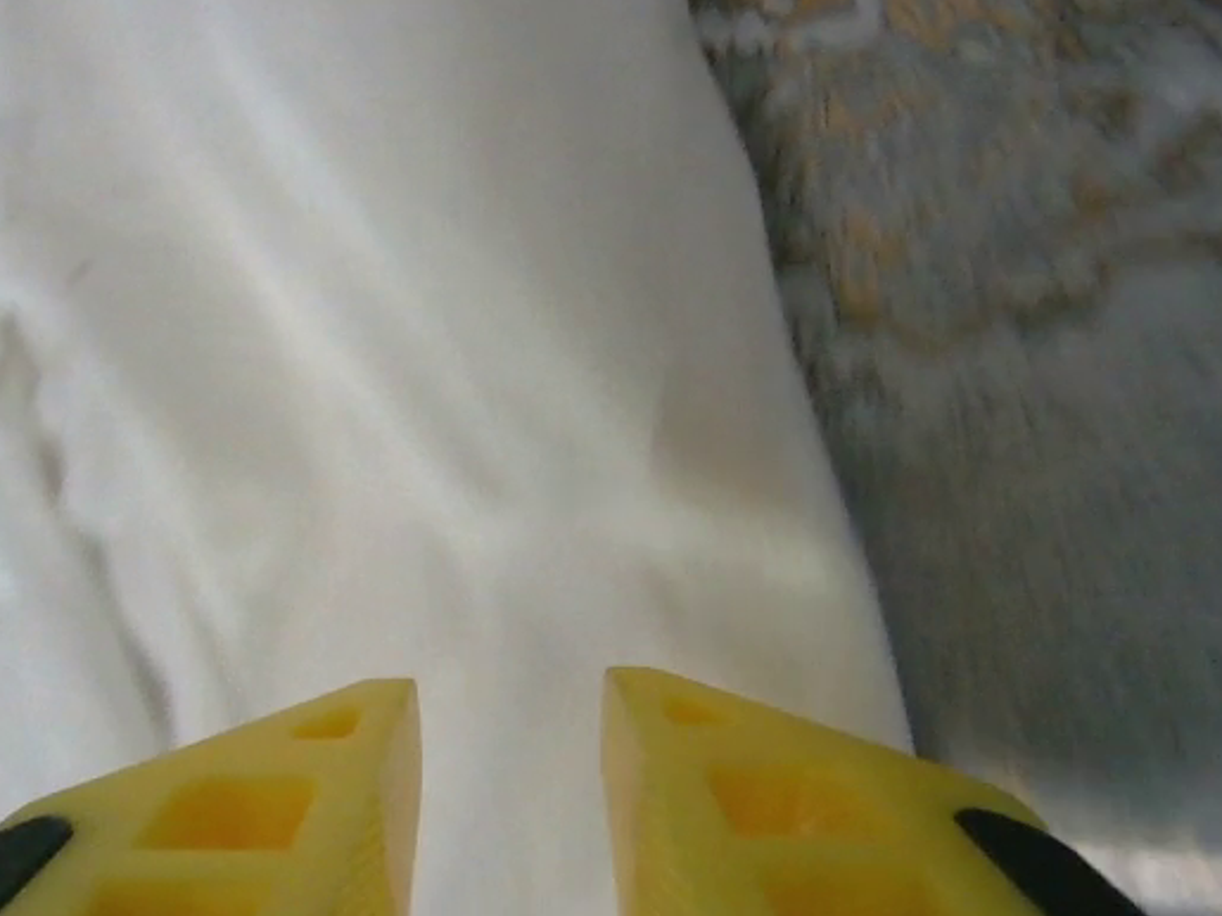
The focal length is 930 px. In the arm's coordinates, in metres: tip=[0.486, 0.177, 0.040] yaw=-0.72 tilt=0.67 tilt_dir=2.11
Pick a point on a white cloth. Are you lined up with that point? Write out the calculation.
White cloth: at (252, 221)
Spot straight below the gripper: (611, 633)
Error right in the image: about -0.054 m
Error up in the image: about 0.047 m
Image right, in the arm's axes = (cos(yaw), sin(yaw)) = (cos(-0.72), sin(-0.72)) = (0.752, -0.659)
Image up, in the arm's axes = (-sin(yaw), cos(yaw)) = (0.659, 0.752)
Move = error right * image right + error up * image up = -0.054 * (0.752, -0.659) + 0.047 * (0.659, 0.752) = (-0.010, 0.071) m
Target = tip + move = (0.486, 0.177) + (-0.010, 0.071) = (0.476, 0.248) m
Distance to move = sqrt((-0.010)^2 + 0.071^2) = 0.072 m
Lined up (within 0.02 m)? 0.072 >= 0.02, so no
